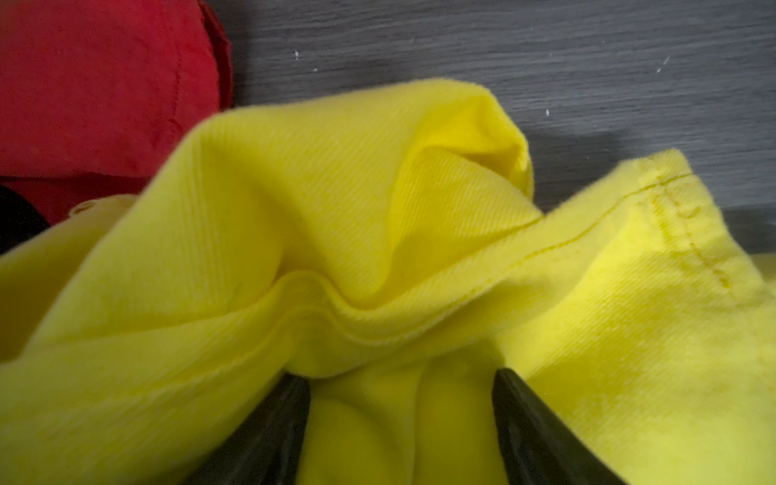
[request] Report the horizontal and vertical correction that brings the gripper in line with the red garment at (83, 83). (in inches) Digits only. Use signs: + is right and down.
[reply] -4.5, -3.5
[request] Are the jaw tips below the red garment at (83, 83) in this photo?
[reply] yes
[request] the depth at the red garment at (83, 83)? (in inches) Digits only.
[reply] 3.9
